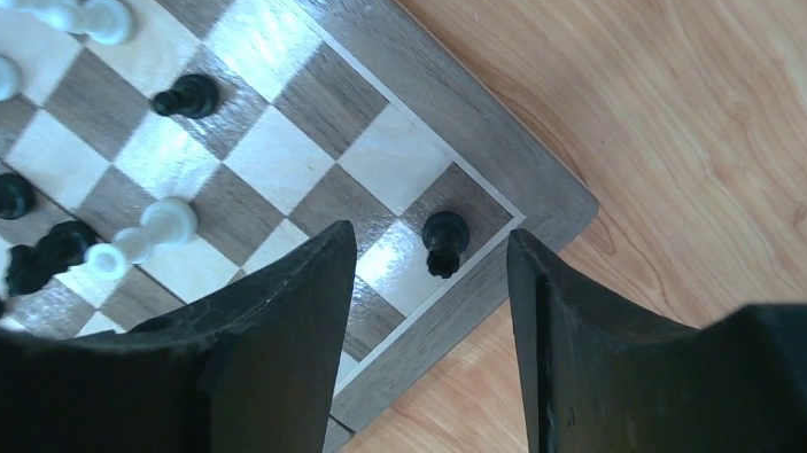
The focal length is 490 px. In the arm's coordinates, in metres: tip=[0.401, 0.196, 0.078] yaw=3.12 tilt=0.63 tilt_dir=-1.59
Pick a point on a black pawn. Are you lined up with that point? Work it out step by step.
Black pawn: at (444, 228)
Spot straight below the gripper: (434, 201)
Error right in the picture: about 0.004 m
Error up in the picture: about -0.008 m
Picture right, in the arm's axes = (cos(yaw), sin(yaw)) = (cos(3.12), sin(3.12)) = (-1.000, 0.022)
Picture up, in the arm's axes = (-sin(yaw), cos(yaw)) = (-0.022, -1.000)
Move = error right * picture right + error up * picture up = 0.004 * (-1.000, 0.022) + (-0.008) * (-0.022, -1.000) = (-0.004, 0.008) m
New position = tip + move = (0.401, 0.196) + (-0.004, 0.008) = (0.397, 0.204) m
Length of the move = sqrt((-0.004)^2 + 0.008^2) = 0.009 m
Lined up (within 0.02 m)? 0.009 < 0.02, so yes
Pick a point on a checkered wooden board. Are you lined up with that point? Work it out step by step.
Checkered wooden board: at (312, 154)
Spot straight below the gripper: (434, 201)
Error right in the picture: about -0.043 m
Error up in the picture: about 0.018 m
Picture right, in the arm's axes = (cos(yaw), sin(yaw)) = (cos(3.12), sin(3.12)) = (-1.000, 0.022)
Picture up, in the arm's axes = (-sin(yaw), cos(yaw)) = (-0.022, -1.000)
Move = error right * picture right + error up * picture up = -0.043 * (-1.000, 0.022) + 0.018 * (-0.022, -1.000) = (0.043, -0.019) m
New position = tip + move = (0.401, 0.196) + (0.043, -0.019) = (0.444, 0.177) m
Length of the move = sqrt(0.043^2 + (-0.019)^2) = 0.047 m
Lined up (within 0.02 m)? 0.047 >= 0.02, so no
